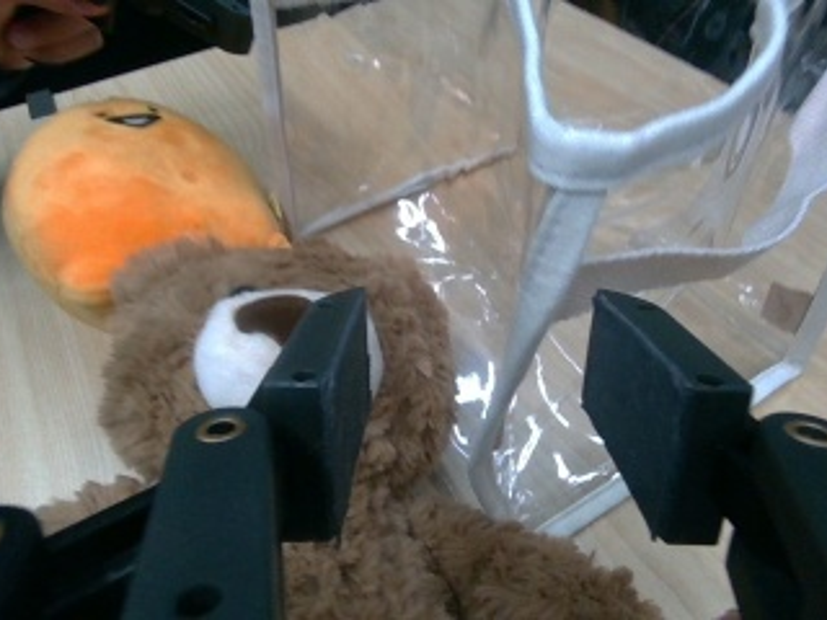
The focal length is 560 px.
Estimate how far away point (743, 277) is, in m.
0.346
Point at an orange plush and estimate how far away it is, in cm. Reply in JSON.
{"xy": [127, 182], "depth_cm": 26.6}
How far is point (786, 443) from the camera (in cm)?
6.5
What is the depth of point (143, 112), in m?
0.307
